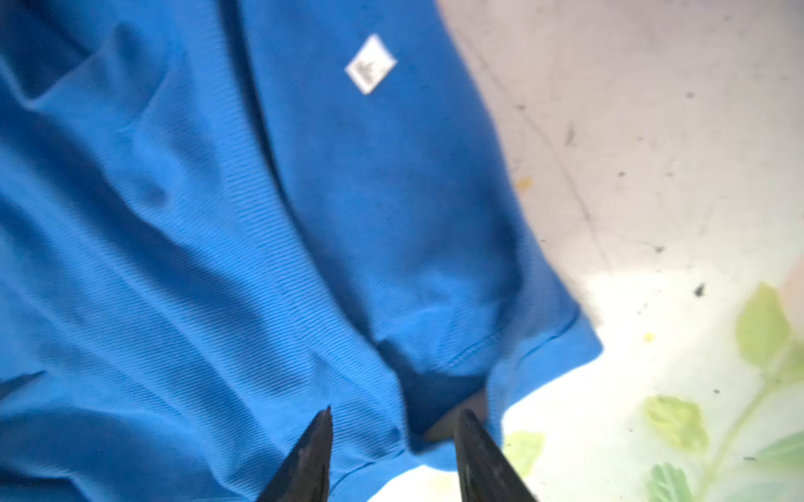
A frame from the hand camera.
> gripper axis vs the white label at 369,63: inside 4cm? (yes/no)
no
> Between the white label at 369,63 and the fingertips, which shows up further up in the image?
the white label at 369,63
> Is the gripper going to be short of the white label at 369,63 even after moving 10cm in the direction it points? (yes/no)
no
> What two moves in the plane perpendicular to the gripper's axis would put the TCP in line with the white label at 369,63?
left: 0.7cm; up: 10.3cm
